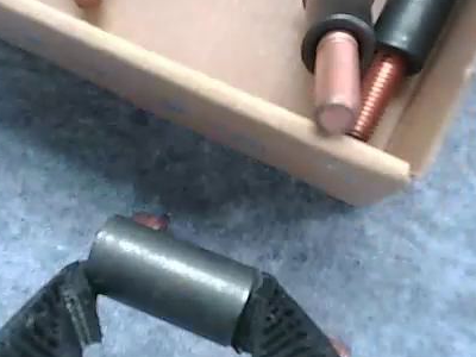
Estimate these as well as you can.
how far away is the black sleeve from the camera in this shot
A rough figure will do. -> 11 centimeters
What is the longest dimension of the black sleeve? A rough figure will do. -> 3 centimeters
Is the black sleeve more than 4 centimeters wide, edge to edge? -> No
